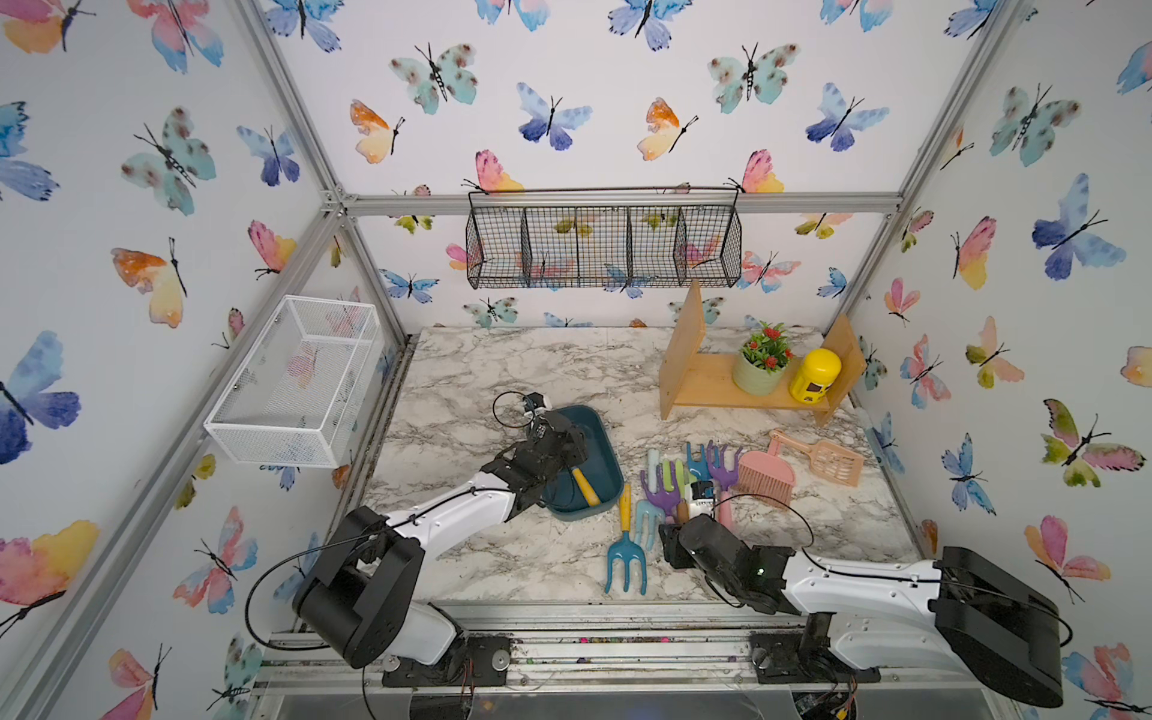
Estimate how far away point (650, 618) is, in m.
0.822
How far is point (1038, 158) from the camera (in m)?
0.678
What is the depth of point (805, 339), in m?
1.221
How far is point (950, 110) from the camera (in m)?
0.811
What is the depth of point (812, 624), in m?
0.680
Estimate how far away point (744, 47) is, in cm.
77.0
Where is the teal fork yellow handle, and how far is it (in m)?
(626, 552), 0.852 m
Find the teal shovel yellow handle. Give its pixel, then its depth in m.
(592, 499), 0.913 m
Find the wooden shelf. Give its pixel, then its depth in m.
(689, 378), 1.047 m
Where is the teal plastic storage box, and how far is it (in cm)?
(603, 469), 96.6 cm
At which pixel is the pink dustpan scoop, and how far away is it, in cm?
(845, 467), 98.2 cm
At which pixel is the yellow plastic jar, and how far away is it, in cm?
(821, 368), 92.3 cm
